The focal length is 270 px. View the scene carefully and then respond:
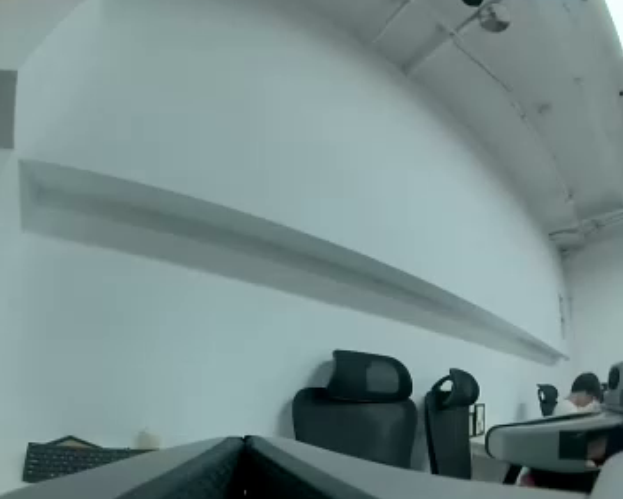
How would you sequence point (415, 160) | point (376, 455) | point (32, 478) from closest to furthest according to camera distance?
point (32, 478), point (376, 455), point (415, 160)

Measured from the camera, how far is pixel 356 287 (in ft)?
3.79

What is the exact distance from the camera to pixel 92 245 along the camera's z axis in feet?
2.14

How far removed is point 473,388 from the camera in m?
1.16

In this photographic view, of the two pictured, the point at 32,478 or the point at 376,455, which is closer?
the point at 32,478

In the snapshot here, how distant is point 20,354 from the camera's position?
1.401 ft

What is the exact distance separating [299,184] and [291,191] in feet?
0.17

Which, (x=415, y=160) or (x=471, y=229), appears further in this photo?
(x=471, y=229)

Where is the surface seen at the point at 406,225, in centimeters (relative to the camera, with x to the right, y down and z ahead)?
(41.2, -11.0, 120.1)

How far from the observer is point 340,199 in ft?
3.36

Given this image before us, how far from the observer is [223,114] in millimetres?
878

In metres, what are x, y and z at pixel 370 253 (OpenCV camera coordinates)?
(0.220, 0.014, 1.020)

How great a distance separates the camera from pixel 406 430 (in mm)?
896

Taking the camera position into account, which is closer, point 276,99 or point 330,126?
point 276,99

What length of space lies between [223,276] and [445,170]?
146.0 centimetres

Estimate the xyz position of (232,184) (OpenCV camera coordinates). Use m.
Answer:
(-0.231, -0.203, 0.798)

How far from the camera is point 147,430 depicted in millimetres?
540

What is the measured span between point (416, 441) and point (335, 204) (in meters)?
1.06

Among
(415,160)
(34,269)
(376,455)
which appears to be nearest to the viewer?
(34,269)

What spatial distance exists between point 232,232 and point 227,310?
27.5 centimetres

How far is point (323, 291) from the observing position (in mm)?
1052

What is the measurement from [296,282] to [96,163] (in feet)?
2.50

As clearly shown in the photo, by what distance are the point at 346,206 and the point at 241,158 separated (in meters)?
0.41
